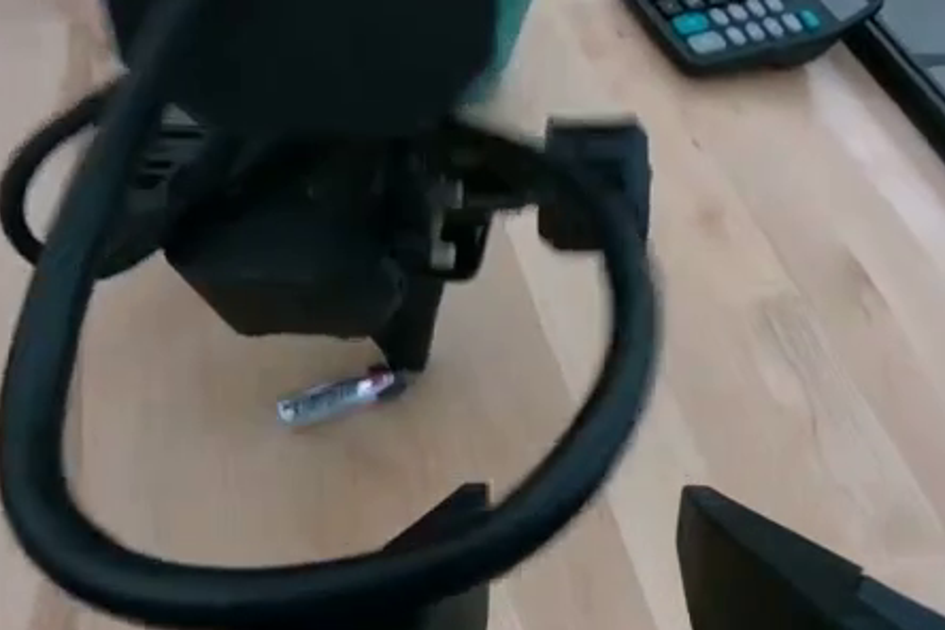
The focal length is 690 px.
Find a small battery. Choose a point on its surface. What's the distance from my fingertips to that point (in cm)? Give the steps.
Where the fingertips would meet: pixel (591, 503), depth ~ 10.9 cm
Small battery: pixel (333, 401), depth ~ 27.7 cm
Ahead = object depth - fingertip depth = 27.7 - 10.9 = 16.8 cm
Right of the fingertips ~ -8.7 cm
Down from the fingertips ~ -1.2 cm
Distance = sqrt(ahead**2 + right**2 + down**2) = sqrt(16.8**2 + (-8.7)**2 + (-1.2)**2) = 19.0 cm
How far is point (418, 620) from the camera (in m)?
0.07
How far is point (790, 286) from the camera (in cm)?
35.6
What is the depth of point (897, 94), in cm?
46.8
